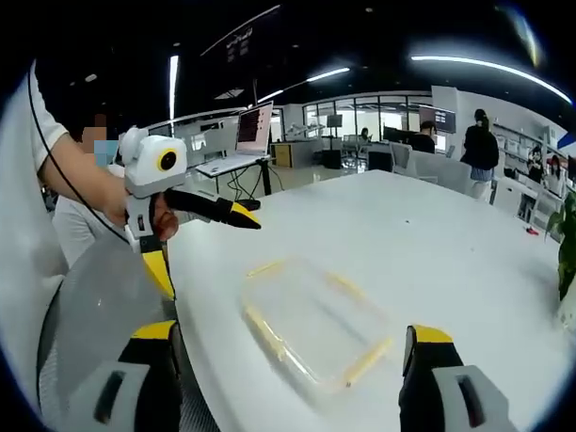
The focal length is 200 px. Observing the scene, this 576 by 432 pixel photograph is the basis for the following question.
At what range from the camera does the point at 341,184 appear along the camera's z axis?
33.46 inches

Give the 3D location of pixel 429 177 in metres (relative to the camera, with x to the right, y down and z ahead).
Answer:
(0.903, -0.266, 1.019)

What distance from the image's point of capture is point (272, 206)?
0.675 m

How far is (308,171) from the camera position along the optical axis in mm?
4603

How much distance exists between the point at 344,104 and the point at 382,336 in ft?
20.608

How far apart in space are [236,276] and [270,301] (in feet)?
0.319

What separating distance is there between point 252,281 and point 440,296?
13.29 inches

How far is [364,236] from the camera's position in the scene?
17.43 inches

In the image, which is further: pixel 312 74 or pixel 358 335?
pixel 312 74

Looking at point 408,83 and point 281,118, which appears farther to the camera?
point 281,118

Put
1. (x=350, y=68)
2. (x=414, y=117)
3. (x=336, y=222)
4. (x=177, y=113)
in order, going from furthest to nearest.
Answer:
(x=177, y=113) > (x=414, y=117) > (x=350, y=68) > (x=336, y=222)

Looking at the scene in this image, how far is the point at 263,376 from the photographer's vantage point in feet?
0.573

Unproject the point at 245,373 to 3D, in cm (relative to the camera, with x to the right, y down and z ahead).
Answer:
(-5.3, 18.8, 17.9)

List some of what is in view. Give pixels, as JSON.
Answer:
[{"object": "clear rectangular plastic food container", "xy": [312, 322]}]

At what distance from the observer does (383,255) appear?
0.370m

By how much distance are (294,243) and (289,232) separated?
51 millimetres

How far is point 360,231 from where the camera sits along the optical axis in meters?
0.469

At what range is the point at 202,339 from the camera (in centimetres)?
22.4
